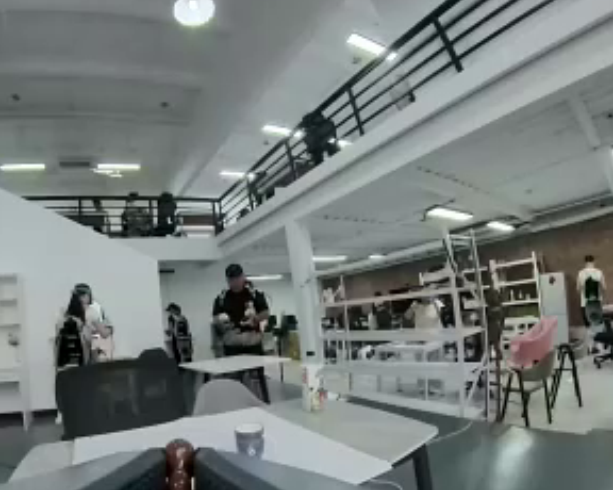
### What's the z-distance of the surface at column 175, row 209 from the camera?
Around 591 cm.

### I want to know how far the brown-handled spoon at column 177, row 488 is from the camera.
Around 8 cm.

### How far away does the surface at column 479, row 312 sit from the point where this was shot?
Around 312 cm.

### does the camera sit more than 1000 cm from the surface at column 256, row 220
No.

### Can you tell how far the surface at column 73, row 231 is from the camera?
Around 340 cm.

